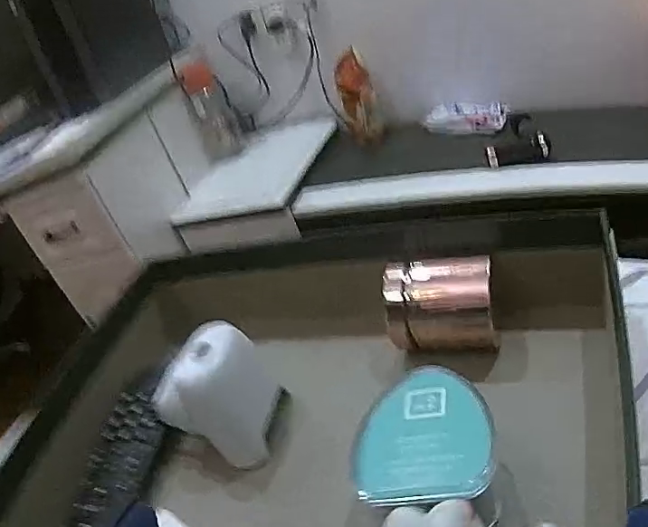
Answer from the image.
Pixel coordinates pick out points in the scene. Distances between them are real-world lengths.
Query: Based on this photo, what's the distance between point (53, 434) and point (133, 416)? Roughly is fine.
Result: Estimated: 5 cm.
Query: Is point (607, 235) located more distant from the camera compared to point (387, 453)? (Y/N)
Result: Y.
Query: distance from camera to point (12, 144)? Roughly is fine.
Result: Estimated at 143 cm.
